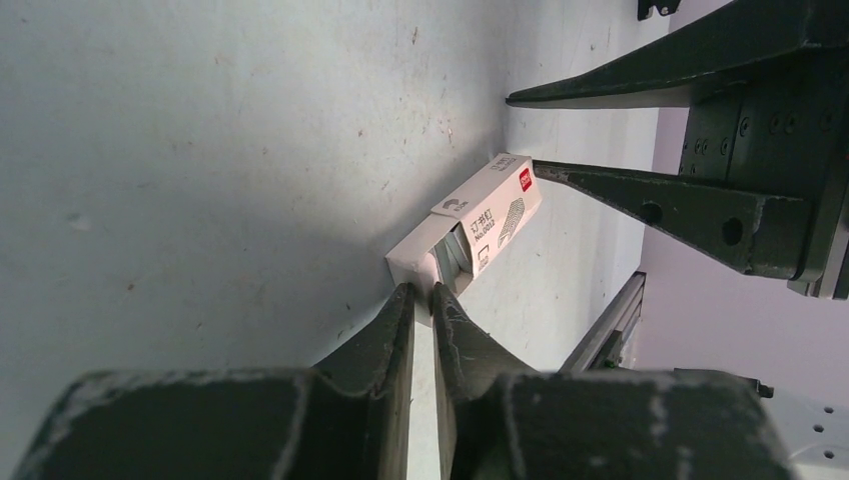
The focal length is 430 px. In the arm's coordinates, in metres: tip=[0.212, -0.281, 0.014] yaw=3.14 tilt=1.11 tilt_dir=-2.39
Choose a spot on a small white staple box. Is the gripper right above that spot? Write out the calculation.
Small white staple box: at (467, 230)
Where the gripper would land: (398, 287)
Error right in the picture ≈ 0.018 m
Error up in the picture ≈ 0.019 m
Picture right, in the arm's axes = (cos(yaw), sin(yaw)) = (cos(3.14), sin(3.14)) = (-1.000, 0.002)
Picture up, in the arm's axes = (-sin(yaw), cos(yaw)) = (-0.002, -1.000)
Move = error right × picture right + error up × picture up = 0.018 × (-1.000, 0.002) + 0.019 × (-0.002, -1.000) = (-0.018, -0.019) m
Target = tip + move = (0.212, -0.281) + (-0.018, -0.019) = (0.194, -0.300) m
Distance to move = √((-0.018)² + (-0.019)²) = 0.026 m
Lined up (within 0.02 m)? 0.026 ≥ 0.02, so no
